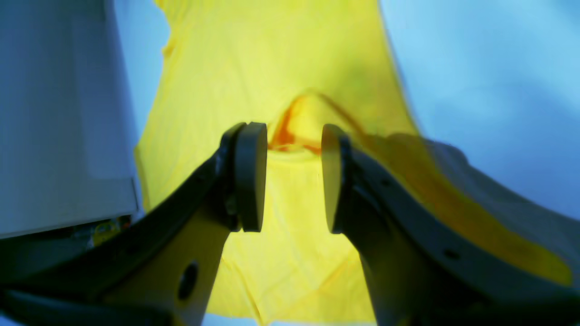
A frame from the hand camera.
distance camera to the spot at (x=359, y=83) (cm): 15.6
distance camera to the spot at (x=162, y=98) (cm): 45.8
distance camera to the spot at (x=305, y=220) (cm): 20.1
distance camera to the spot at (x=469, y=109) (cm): 11.6
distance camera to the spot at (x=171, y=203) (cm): 7.1
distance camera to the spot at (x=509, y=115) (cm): 10.5
